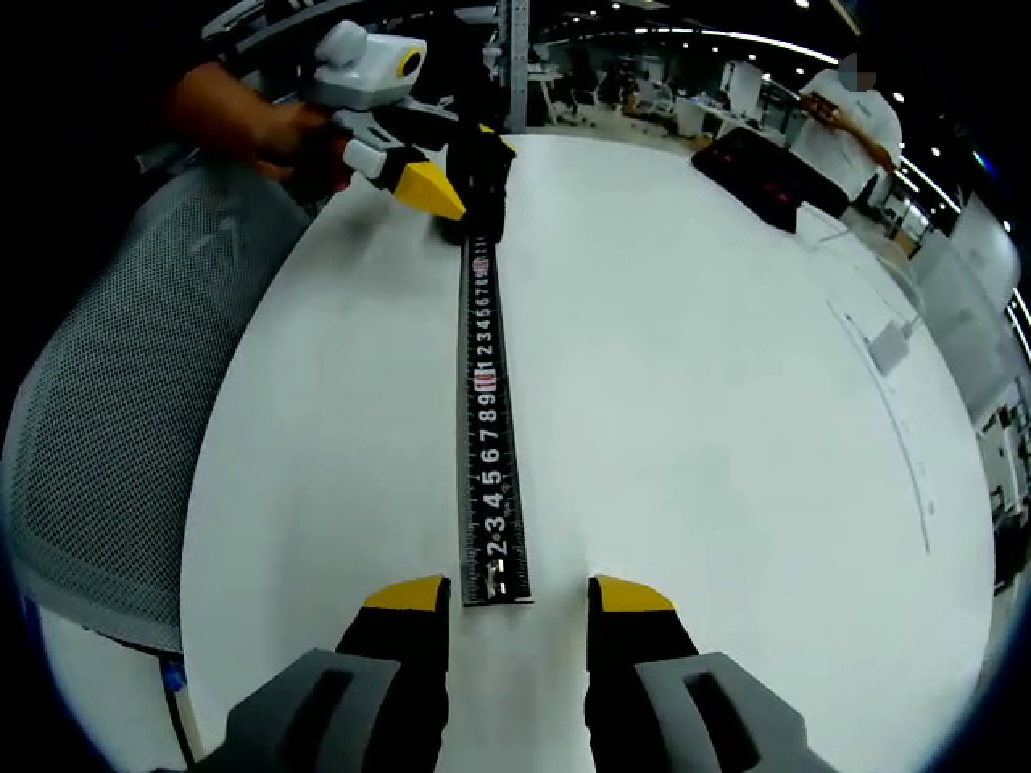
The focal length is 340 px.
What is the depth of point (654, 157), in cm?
41.2
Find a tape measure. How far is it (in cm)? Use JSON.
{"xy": [495, 572], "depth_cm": 9.9}
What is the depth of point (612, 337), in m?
0.197
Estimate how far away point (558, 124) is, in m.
2.659
